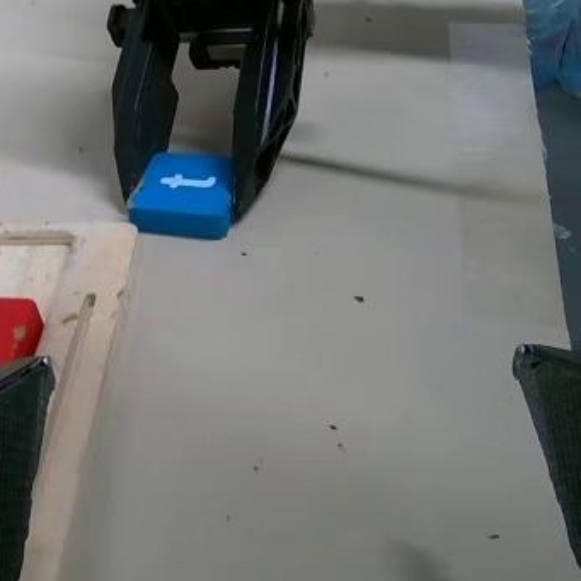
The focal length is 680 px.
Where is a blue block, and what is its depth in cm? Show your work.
Position in the image: (183, 196)
Endpoints: (135, 195), (230, 195)
Size in the image = 230 - 135 = 95 px
True size ≈ 2.9 cm
Distance from the camera = focal length · true size / size in the image = 680 · 2.9 / 95 = 20.8 cm
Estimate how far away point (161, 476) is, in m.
0.14
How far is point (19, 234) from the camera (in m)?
0.20
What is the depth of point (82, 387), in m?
0.16
